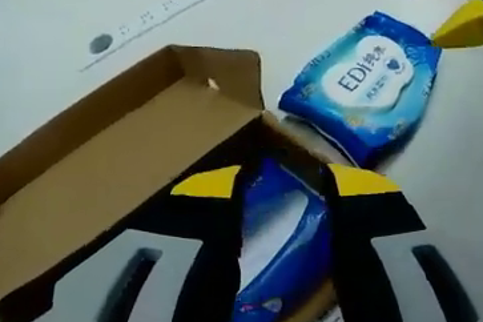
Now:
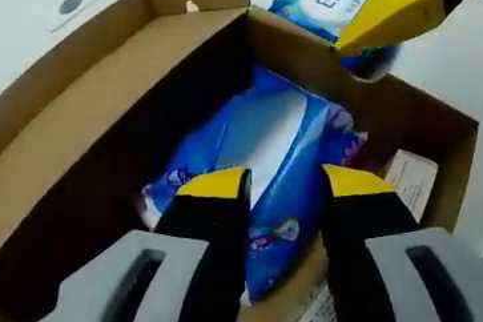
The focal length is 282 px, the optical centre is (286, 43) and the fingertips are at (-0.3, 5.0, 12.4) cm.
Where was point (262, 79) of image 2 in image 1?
[270, 171]
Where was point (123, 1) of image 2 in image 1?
[149, 61]
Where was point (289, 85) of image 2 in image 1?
[294, 181]
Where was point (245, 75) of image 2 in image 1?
[254, 166]
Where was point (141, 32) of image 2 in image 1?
[168, 90]
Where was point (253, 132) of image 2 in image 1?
[256, 218]
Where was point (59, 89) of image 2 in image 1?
[84, 139]
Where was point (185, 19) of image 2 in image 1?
[207, 95]
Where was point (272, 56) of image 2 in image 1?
[280, 154]
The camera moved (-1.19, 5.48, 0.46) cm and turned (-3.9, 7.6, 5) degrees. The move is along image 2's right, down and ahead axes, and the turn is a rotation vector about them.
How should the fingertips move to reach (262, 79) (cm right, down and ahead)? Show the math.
Same point in image 1: (270, 171)
Lens distortion: too large to triangulate
Depth by eye ~ 17.5 cm
Right of the camera = (x - centre x) * depth / focal length = (262 - 286) * 17.5 / 282 = -1.5 cm
Down from the camera = (y - centre y) * depth / focal length = (79 - 43) * 17.5 / 282 = 2.2 cm
Offset = (right, down, depth) - fingertips = (-1.5, 2.2, 17.5) - (-0.3, 5.0, 12.4) = (-1.2, -2.8, 5.1) cm
Is that point where the fingertips would close? no
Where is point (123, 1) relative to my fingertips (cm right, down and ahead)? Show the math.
Same point in image 1: (149, 61)
Lens distortion: too large to triangulate
Depth by eye ~ 24.2 cm
Right of the camera ~ -16.1 cm
Down from the camera ~ -4.1 cm
Offset = (right, down, depth) - fingertips = (-16.1, -4.1, 24.2) - (-0.3, 5.0, 12.4) = (-15.8, -9.1, 11.8) cm
Is that point where the fingertips would close? no
